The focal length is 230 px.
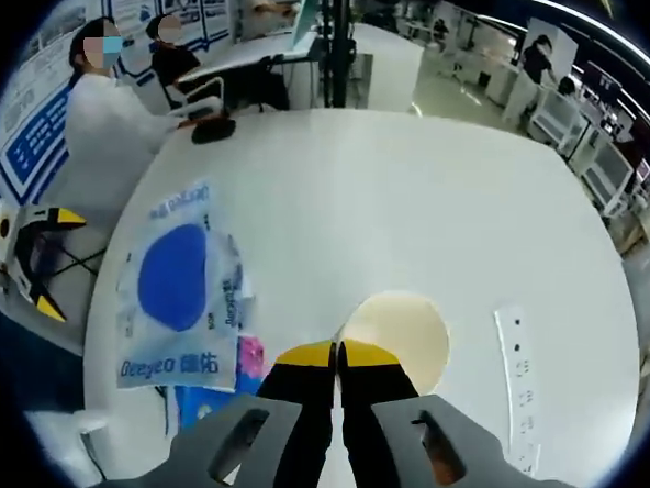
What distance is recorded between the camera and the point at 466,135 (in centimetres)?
41.8

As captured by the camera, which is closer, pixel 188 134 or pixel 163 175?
pixel 163 175

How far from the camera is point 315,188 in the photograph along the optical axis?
0.316m

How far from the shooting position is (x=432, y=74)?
2926 millimetres

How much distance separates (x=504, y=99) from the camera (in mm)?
2247

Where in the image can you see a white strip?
(517, 386)

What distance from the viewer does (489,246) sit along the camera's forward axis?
264 millimetres

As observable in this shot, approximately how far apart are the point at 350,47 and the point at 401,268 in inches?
19.71

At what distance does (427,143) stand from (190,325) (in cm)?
45.9

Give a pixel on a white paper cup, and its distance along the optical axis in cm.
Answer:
[402, 331], 12.3 cm

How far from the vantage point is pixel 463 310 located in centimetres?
22.1

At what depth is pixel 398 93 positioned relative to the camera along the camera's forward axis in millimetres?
1537

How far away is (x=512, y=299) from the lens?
22.2 centimetres

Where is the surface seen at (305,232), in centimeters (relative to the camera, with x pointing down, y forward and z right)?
(-1.4, 27.8, -2.3)

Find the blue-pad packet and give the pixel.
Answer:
[177,280]

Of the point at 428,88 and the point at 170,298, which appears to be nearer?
the point at 170,298

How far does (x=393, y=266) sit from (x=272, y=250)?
13.9 cm

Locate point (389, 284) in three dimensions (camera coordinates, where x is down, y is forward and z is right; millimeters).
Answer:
(43, 242, 69)

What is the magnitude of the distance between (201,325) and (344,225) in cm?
19.6

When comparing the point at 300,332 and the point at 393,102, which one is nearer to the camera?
the point at 300,332
